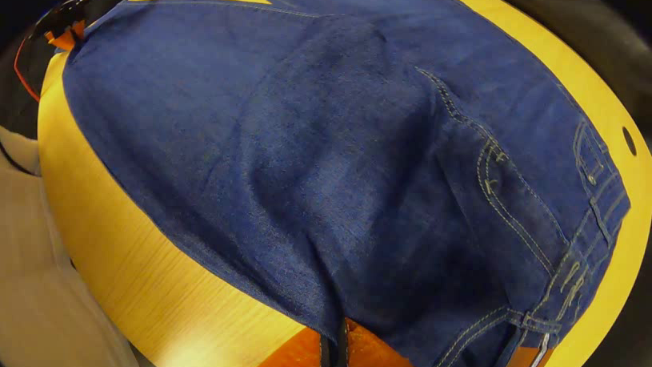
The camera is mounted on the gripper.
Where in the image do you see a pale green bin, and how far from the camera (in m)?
can't see any pale green bin
Please tell me the depth of point 472,286 as seen from the camera. Give it in m. Just the number.
0.115
What distance separates the jeans at 341,148 from point 360,119 in m? Just the number.
0.023
What is the distance between the camera and point 266,329 in m? Just the number.
0.120
